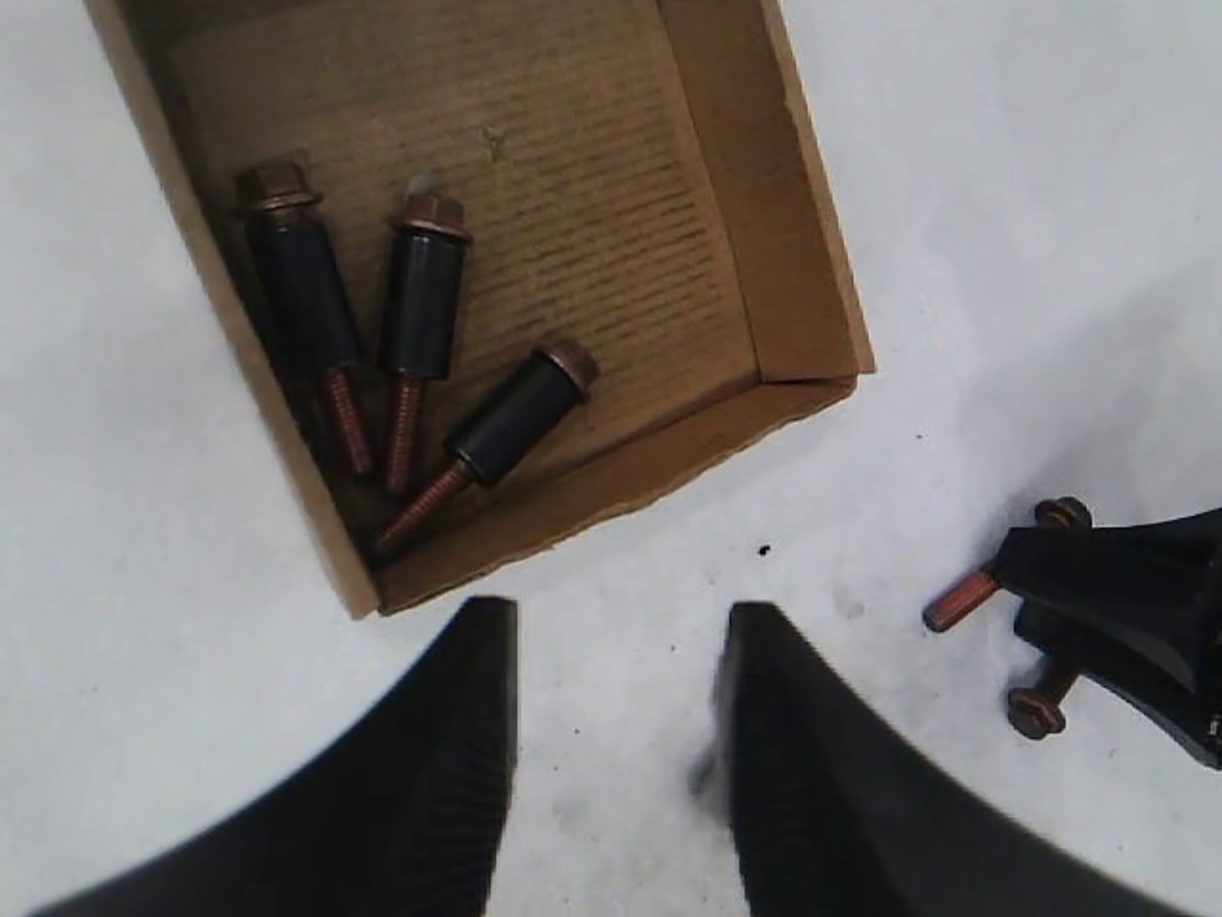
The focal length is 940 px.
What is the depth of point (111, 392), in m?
0.220
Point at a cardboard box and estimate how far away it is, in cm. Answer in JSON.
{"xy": [783, 230], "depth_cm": 26.8}
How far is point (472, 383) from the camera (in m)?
0.256
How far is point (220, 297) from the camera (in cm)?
19.5
